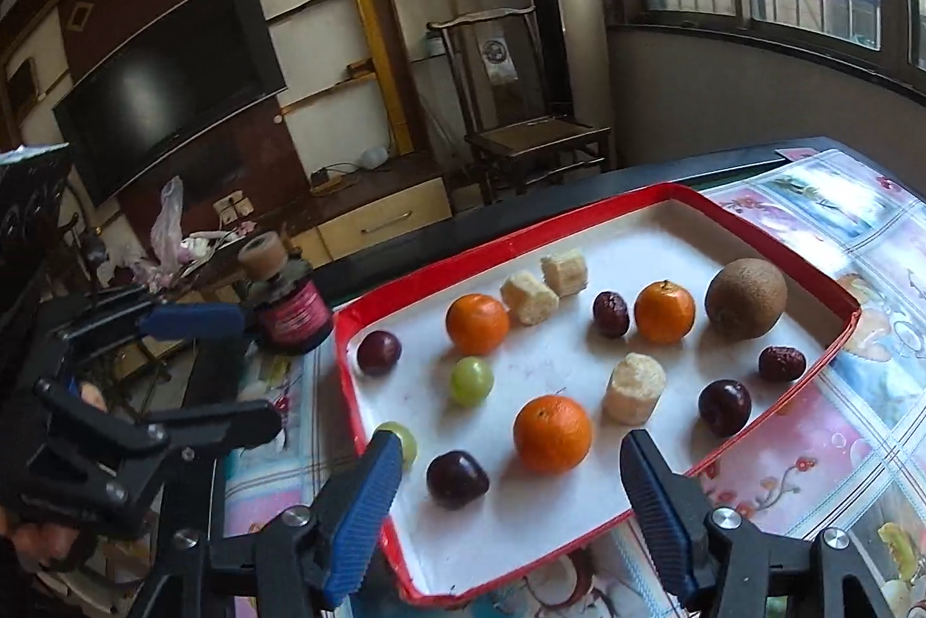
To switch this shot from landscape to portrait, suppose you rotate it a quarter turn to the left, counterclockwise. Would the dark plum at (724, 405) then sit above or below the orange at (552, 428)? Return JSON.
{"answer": "above"}
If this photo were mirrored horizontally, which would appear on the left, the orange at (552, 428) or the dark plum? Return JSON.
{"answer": "the dark plum"}
